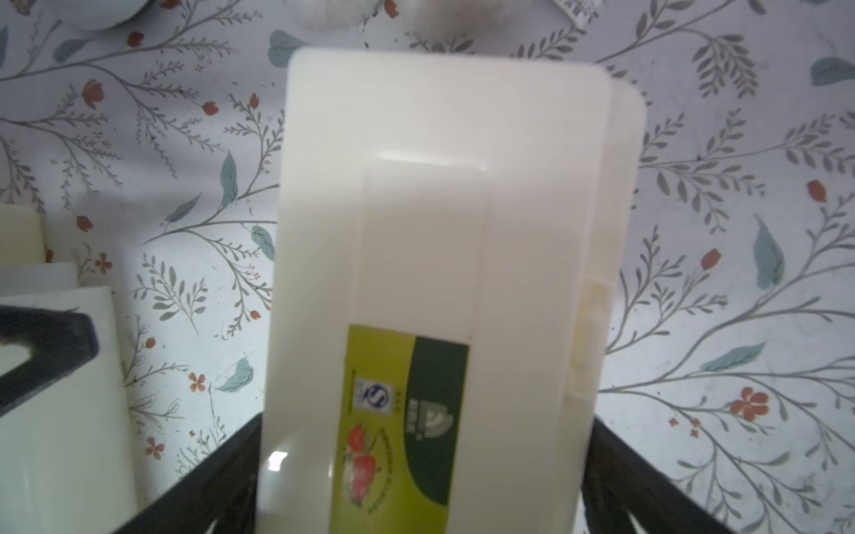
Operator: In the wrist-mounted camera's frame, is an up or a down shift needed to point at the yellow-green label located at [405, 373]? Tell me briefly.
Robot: Move the hand up.
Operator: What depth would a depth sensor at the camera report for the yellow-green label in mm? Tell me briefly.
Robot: Roughly 83 mm.
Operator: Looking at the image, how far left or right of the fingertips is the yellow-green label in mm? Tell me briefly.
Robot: 6 mm to the left.
